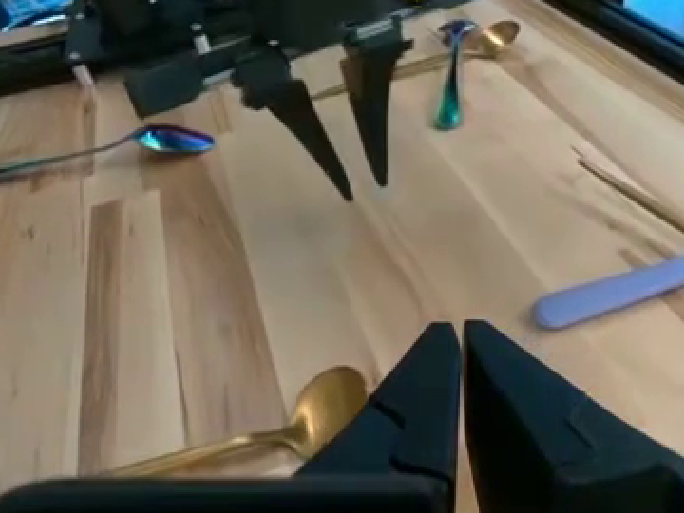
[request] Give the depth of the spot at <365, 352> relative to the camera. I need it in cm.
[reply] 28.5 cm
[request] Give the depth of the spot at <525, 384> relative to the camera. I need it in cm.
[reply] 7.7 cm
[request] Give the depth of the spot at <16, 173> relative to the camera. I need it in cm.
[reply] 46.3 cm
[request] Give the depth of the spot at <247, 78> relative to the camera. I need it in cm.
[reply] 29.6 cm
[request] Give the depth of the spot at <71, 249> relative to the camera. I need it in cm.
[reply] 38.3 cm
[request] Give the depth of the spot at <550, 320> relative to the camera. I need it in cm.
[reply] 27.4 cm
